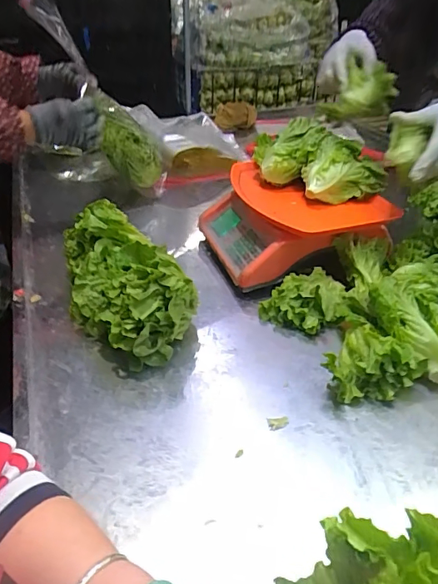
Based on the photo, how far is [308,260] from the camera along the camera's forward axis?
0.777 m

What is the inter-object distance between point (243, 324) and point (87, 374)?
0.255 meters

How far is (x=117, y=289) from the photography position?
66.9cm

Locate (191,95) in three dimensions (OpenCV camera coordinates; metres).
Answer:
(-0.141, -0.994, 2.367)

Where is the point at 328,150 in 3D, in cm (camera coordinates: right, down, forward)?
(19.8, -25.5, 84.6)

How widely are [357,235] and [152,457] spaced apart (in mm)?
519

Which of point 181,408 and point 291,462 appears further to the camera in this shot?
point 181,408

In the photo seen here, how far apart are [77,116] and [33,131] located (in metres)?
0.091

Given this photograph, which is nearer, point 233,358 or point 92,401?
point 92,401

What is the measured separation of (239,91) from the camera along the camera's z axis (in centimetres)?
236.9

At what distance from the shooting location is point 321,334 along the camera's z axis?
72.8 centimetres

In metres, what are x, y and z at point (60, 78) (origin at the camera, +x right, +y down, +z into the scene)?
(-0.389, -0.523, 1.148)

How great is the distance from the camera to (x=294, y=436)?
0.569 metres

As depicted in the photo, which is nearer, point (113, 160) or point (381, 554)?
point (381, 554)

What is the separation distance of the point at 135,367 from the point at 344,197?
1.565 feet

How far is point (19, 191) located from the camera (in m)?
1.087

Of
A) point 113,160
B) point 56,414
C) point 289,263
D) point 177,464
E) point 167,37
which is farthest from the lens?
point 167,37

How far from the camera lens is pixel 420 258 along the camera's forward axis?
2.449ft

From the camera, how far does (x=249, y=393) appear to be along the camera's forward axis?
62.9 cm

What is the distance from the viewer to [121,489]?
508mm

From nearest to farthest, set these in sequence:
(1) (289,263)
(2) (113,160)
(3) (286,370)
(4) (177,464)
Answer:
(4) (177,464)
(3) (286,370)
(1) (289,263)
(2) (113,160)

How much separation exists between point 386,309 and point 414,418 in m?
0.146

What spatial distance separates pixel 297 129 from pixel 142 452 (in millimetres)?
657
